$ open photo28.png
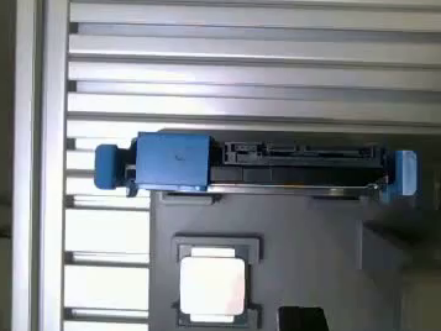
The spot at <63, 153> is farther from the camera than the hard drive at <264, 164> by 170 mm.
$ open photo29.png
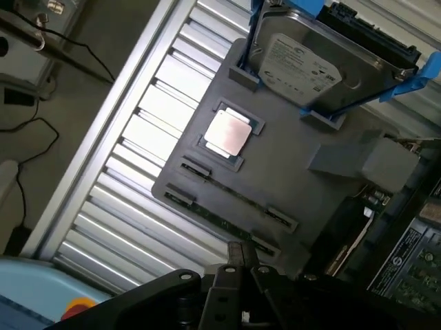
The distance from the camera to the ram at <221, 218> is 313 mm.
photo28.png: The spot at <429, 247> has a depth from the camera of 311 mm.
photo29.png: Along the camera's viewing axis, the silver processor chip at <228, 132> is 294 mm out.
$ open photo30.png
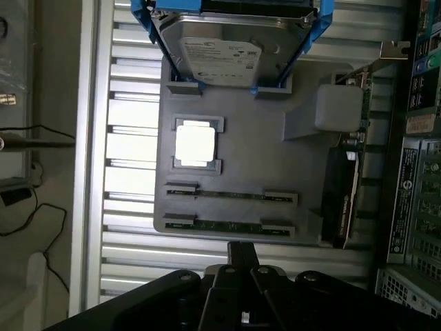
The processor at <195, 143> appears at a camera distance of 296 mm.
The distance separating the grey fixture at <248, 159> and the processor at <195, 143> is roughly 63 mm.
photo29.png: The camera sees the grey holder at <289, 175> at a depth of 309 mm.
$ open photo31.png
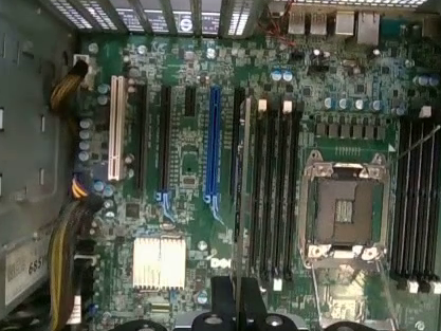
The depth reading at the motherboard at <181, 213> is 357 mm.
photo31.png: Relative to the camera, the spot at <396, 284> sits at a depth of 367 mm.
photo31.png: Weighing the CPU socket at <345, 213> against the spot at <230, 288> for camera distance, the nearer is the spot at <230, 288>.
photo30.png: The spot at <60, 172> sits 1192 mm from the camera.
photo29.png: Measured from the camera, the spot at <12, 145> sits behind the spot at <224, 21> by 878 mm.
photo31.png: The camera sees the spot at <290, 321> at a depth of 109 mm.
